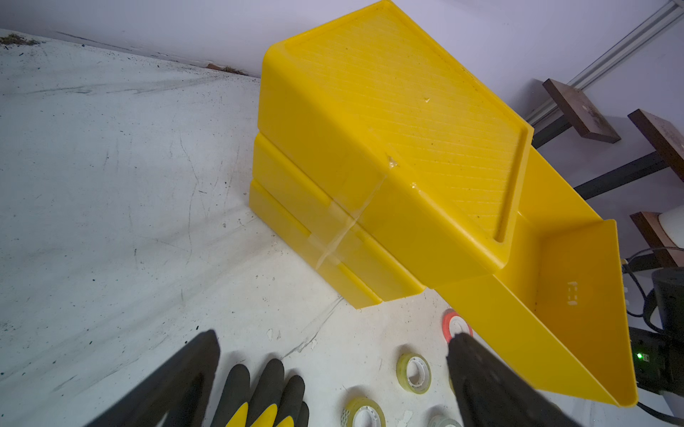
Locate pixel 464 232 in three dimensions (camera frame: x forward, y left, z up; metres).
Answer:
(0.151, -0.080, -0.013)

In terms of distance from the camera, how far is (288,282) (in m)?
0.321

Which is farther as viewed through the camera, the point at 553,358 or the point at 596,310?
the point at 596,310

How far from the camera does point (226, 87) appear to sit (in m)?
0.420

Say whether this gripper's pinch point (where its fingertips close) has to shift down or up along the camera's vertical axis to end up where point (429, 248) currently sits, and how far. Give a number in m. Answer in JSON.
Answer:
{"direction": "up", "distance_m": 0.025}

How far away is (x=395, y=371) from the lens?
0.320 meters

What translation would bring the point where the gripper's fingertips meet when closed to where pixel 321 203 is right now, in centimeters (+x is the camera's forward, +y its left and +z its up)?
(11.7, 1.4, 5.6)

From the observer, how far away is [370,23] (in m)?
0.225

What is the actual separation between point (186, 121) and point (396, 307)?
414 mm

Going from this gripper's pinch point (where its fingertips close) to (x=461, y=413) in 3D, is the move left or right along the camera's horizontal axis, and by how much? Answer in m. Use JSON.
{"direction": "right", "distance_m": 0.046}

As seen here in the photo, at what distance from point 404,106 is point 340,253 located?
144 mm

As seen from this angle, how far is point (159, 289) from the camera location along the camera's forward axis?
269 mm

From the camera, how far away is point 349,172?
17.0cm

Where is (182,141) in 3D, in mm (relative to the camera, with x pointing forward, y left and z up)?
(352, 225, 95)

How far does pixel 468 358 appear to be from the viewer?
8.6 centimetres

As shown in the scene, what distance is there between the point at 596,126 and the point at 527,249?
17.94 inches

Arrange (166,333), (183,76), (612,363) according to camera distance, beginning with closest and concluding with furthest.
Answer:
(612,363) → (166,333) → (183,76)

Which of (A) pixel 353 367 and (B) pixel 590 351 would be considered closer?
(B) pixel 590 351

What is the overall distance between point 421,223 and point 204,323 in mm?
258

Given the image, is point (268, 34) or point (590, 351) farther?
point (268, 34)

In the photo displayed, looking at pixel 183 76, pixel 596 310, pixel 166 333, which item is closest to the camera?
pixel 596 310

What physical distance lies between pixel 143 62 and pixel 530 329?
577 millimetres

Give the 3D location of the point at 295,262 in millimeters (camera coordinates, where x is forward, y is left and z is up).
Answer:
(334, 57, -68)

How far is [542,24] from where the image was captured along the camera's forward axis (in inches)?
18.36

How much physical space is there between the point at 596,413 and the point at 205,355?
2.122 ft

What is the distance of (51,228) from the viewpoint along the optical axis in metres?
0.259

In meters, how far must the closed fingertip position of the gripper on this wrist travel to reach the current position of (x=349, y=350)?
0.248
